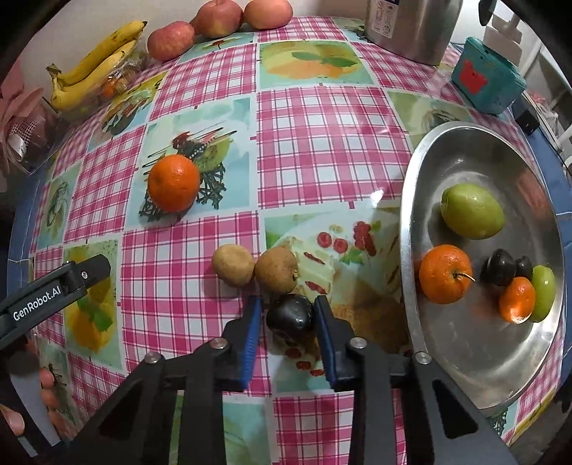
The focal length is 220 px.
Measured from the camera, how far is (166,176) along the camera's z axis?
0.119 meters

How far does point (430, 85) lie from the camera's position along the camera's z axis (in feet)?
0.526

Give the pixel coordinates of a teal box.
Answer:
(488, 78)

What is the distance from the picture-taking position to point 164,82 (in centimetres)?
19.2

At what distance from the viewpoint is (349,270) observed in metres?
0.130

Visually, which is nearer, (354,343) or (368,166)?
(354,343)

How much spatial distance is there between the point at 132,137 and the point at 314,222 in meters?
0.214

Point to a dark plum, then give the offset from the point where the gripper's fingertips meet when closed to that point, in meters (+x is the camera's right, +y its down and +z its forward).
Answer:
(290, 316), offset (0.002, 0.000, -0.021)

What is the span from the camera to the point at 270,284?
11.2cm

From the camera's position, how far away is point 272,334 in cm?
12.6

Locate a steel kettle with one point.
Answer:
[410,25]

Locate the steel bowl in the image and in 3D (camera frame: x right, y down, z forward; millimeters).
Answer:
(461,150), at (146, -79, 125)

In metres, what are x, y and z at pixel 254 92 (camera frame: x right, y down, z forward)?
(-0.029, -0.145, 0.168)

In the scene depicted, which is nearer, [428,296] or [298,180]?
[428,296]

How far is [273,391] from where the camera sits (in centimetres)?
11.7

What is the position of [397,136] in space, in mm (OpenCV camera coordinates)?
(92, -89, 146)

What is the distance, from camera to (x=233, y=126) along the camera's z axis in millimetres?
161

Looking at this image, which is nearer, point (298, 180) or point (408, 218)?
point (408, 218)

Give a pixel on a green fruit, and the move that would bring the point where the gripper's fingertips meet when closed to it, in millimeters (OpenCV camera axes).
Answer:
(471, 211), offset (114, -58, -31)

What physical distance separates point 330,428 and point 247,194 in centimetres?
17.1

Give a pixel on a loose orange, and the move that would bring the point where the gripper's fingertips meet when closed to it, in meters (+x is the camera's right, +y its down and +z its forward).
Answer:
(174,183), offset (-0.070, -0.075, -0.008)

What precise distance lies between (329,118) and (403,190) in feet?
0.305

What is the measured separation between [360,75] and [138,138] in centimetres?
23.9
